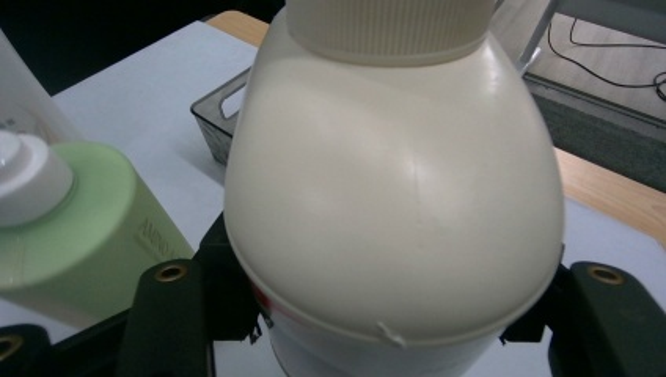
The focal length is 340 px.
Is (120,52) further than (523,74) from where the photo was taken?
No

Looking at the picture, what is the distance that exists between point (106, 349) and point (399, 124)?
0.071 m

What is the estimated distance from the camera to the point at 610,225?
0.357 metres

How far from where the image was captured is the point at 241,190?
6.7cm

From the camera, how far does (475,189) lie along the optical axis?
5.9 centimetres

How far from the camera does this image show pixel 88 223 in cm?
14.6

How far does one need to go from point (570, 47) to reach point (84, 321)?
2104 millimetres

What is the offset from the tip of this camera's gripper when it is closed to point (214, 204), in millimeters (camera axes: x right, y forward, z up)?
(-136, 256, -12)

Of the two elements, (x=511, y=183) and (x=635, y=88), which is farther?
(x=635, y=88)

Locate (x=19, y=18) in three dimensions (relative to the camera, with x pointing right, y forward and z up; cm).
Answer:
(-99.1, 107.9, 53.9)

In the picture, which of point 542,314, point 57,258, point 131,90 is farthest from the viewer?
point 131,90

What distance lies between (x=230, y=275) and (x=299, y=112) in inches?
1.63

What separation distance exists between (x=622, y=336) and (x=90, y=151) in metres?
0.204

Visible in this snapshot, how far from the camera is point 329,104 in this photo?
0.063m

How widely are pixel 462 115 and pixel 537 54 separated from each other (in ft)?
6.203

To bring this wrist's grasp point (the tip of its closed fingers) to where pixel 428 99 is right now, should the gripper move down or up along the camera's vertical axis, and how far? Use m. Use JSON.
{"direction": "up", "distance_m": 0.023}

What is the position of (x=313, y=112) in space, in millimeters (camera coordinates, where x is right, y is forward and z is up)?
(-4, 64, 14)

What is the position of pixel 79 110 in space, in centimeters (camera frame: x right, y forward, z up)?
(-34.0, 45.5, 10.4)

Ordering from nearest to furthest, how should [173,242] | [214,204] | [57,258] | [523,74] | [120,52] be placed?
1. [57,258]
2. [173,242]
3. [214,204]
4. [120,52]
5. [523,74]

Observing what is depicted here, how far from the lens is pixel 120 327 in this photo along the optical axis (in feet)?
0.223

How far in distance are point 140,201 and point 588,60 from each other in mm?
2025

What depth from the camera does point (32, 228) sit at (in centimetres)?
14.3

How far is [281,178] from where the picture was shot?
62mm

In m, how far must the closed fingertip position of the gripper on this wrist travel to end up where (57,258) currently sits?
0.127

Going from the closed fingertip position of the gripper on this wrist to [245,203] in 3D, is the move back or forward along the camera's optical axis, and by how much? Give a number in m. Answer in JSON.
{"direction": "back", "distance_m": 0.047}

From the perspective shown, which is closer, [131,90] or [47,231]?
[47,231]

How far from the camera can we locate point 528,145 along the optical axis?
0.065 metres
